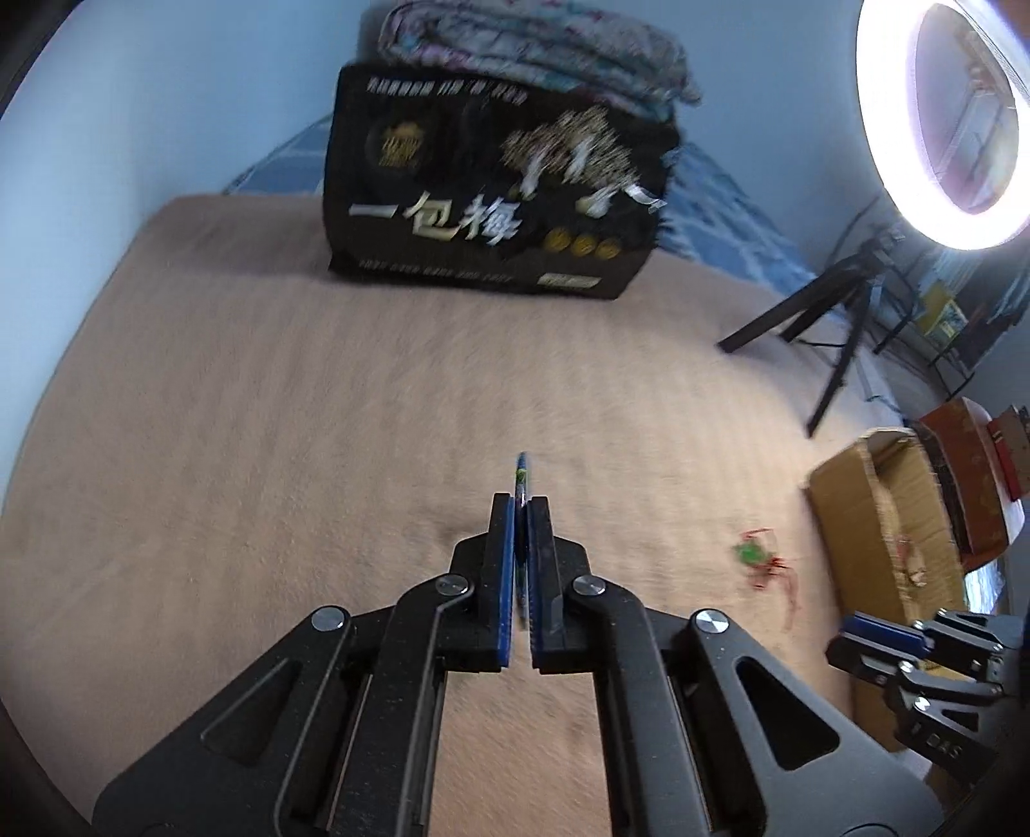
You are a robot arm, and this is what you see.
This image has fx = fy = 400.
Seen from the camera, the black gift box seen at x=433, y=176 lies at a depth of 21.3cm.
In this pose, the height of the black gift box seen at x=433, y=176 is 14.2cm.
